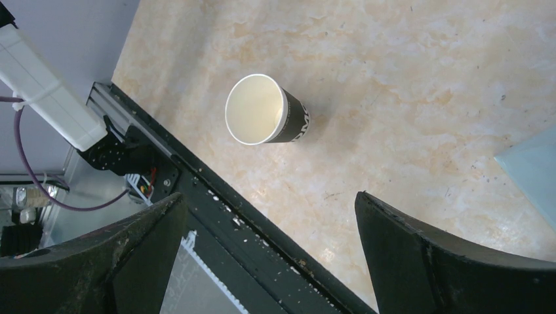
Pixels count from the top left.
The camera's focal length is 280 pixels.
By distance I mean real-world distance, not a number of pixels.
From the spot at pixel x=502, y=138 to the spot at pixel x=116, y=116 it is 29.4 inches.
The range from the camera to the spot at pixel x=191, y=224 is 21.1 inches.
Measured from the camera, the spot at pixel x=261, y=207 is 18.4 inches away.
The spot at pixel x=116, y=116 is at a depth of 26.9 inches.
In this image, the depth of the spot at pixel x=182, y=62 is roughly 22.6 inches.
Of the spot at pixel x=502, y=138 and the spot at pixel x=65, y=285, the more distant from the viewpoint is the spot at pixel x=502, y=138.
